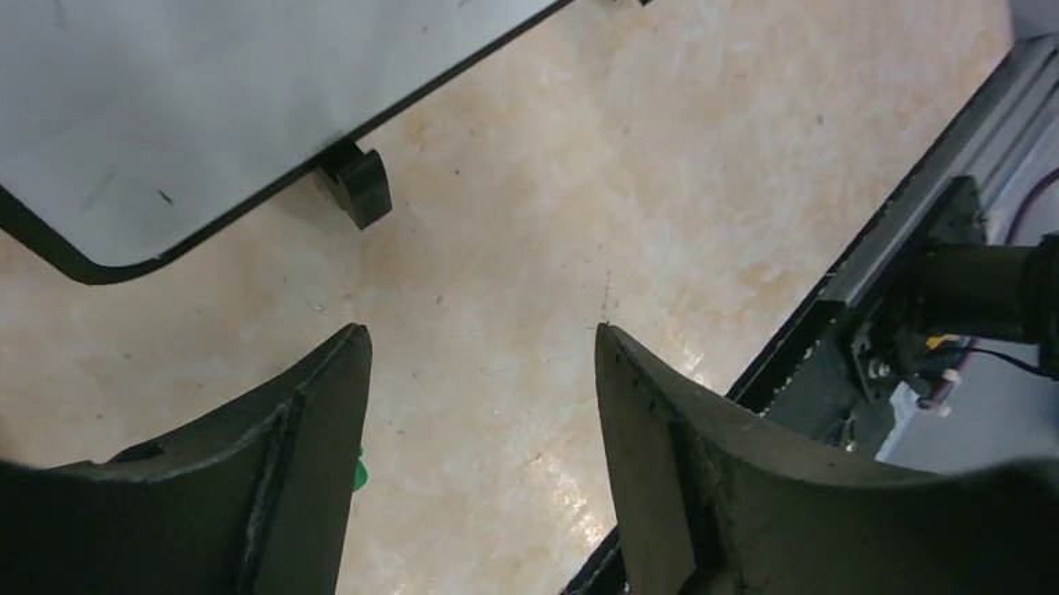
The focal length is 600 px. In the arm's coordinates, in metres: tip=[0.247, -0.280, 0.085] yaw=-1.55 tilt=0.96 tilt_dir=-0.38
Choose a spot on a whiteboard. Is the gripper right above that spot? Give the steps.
Whiteboard: pixel (140, 65)
Spot straight below the gripper: (378, 312)
Gap right in the picture ≈ -0.075 m
Gap up in the picture ≈ 0.055 m
Picture right, in the arm's axes = (cos(yaw), sin(yaw)) = (cos(-1.55), sin(-1.55)) = (0.021, -1.000)
Picture up, in the arm's axes = (-sin(yaw), cos(yaw)) = (1.000, 0.021)
Move = gap right × picture right + gap up × picture up = -0.075 × (0.021, -1.000) + 0.055 × (1.000, 0.021) = (0.053, 0.076) m
New position = tip + move = (0.247, -0.280) + (0.053, 0.076) = (0.300, -0.204) m
Length of the move = √(0.053² + 0.076²) = 0.093 m
Lined up (within 0.02 m)? 0.093 ≥ 0.02, so no
